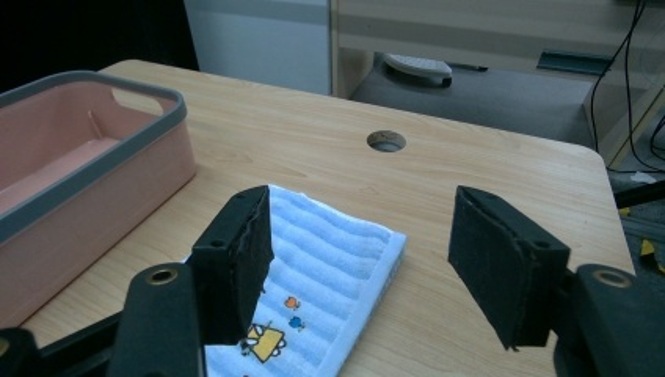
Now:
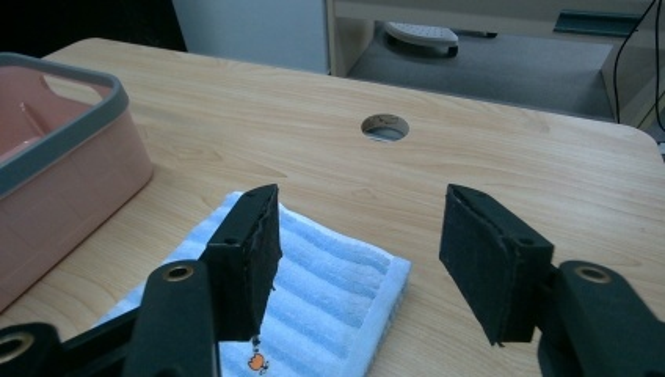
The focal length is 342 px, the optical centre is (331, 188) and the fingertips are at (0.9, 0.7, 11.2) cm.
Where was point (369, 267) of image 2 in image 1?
[375, 239]
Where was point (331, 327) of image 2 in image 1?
[346, 281]
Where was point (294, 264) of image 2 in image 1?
[316, 237]
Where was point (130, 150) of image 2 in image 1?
[183, 151]
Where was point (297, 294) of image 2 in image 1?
[319, 258]
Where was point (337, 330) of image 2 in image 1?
[351, 282]
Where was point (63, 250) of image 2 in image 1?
[130, 226]
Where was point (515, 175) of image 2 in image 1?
[490, 180]
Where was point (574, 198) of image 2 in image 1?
[536, 199]
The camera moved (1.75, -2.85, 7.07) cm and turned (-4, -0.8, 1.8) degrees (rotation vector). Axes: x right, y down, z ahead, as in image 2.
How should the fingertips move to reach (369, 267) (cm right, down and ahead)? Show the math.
Match in image 1: (375, 239)
Lens distortion: small
Corrected for the turn = (375, 239) rotated by (4, 0.8, -1.8) degrees = (381, 213)
Disparity in y = 213 − 267 = -54 px
Pixels from centre = 213 − 188 = 25 px
Depth = (focal length × move down − pixels from centre × move ahead) / disparity = (342 × (-2.85) − 25 × 7.07) / (-54) = (-974.7 − 176.75) / (-54) = -1151.45 / (-54) = 21.3 cm
Right of the camera = (x − centre x) × depth / focal length = (369 − 331) × 21.3 / 342 = 2.4 cm
Down from the camera = (y − centre y) × depth / focal length = (267 − 188) × 21.3 / 342 = 4.9 cm
From the fingertips = (right, down, depth) − fingertips = (2.4, 4.9, 21.3) − (0.9, 0.7, 11.2) = (1.5, 4.2, 10.1) cm
Between the fingers? no
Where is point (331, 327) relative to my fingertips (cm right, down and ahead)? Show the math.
Match in image 1: (346, 281)
Lens distortion: small
Corrected for the turn = (346, 281) rotated by (4, 0.8, -1.8) degrees = (353, 255)
Disparity in y = 255 − 327 = -72 px
Pixels from centre = 255 − 188 = 67 px
Depth = (focal length × move down − pixels from centre × move ahead) / disparity = (342 × (-2.85) − 67 × 7.07) / (-72) = (-974.7 − 473.69) / (-72) = -1448.39 / (-72) = 20.1 cm
Right of the camera = (x − centre x) × depth / focal length = (331 − 331) × 20.1 / 342 = 0.0 cm
Down from the camera = (y − centre y) × depth / focal length = (327 − 188) × 20.1 / 342 = 8.2 cm
From the fingertips = (right, down, depth) − fingertips = (0.0, 8.2, 20.1) − (0.9, 0.7, 11.2) = (-0.9, 7.5, 8.9) cm
Between the fingers? no
